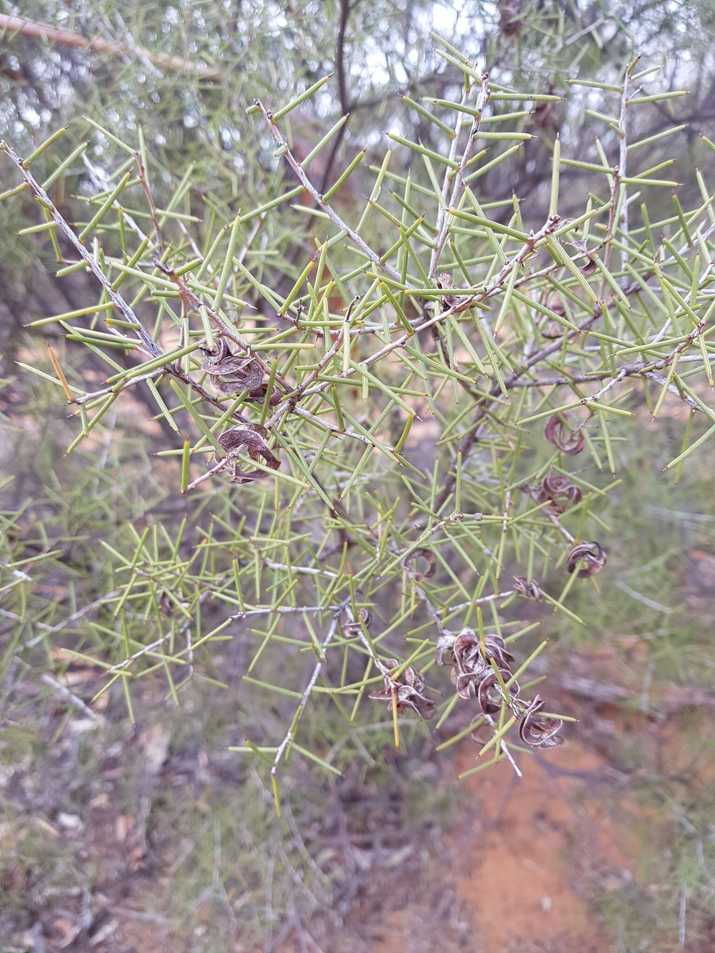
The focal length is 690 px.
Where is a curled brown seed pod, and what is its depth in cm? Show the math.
Pixel: (477, 661)
Opposite edges: (457, 693), (498, 636)
Size in the image = sqrt((498 - 457)^2 + (693 - 636)^2) = 70 px
Physical size: about 2.5 cm
Depth = focal length * physical size / size in the image = 690 * 2.5 / 70 = 24.6 cm
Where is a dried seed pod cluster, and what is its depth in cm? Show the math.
Pixel: (491, 682)
Opposite edges: (455, 639), (553, 747)
Size in the image = sqrt((553 - 455)^2 + (747 - 639)^2) = 146 px
Physical size: about 5.1 cm
Depth = focal length * physical size / size in the image = 690 * 5.1 / 146 = 24.1 cm
